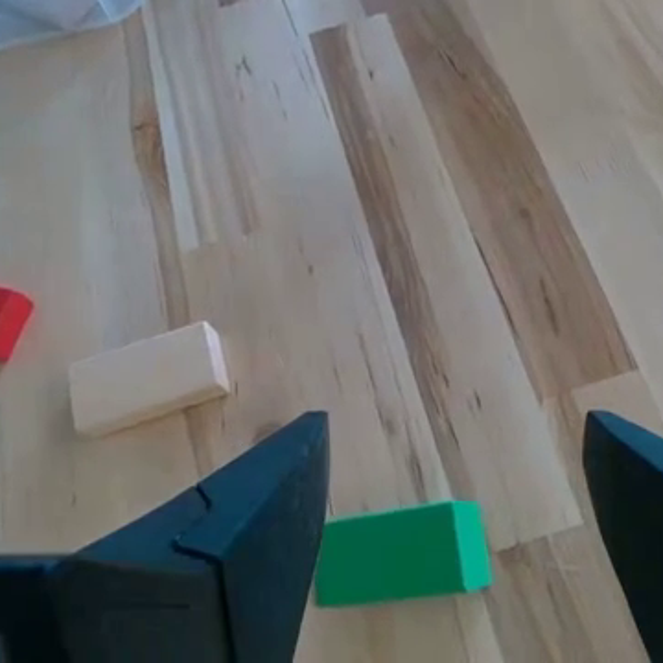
Q1. To drag the plain wood block located at x=157, y=376 away from the centre of the photo, which way should it be pulled, left or right?
A1. Left

Q2. If I poke the plain wood block located at x=157, y=376 on its right side, will it slide toward the centre of the photo?
A2. No

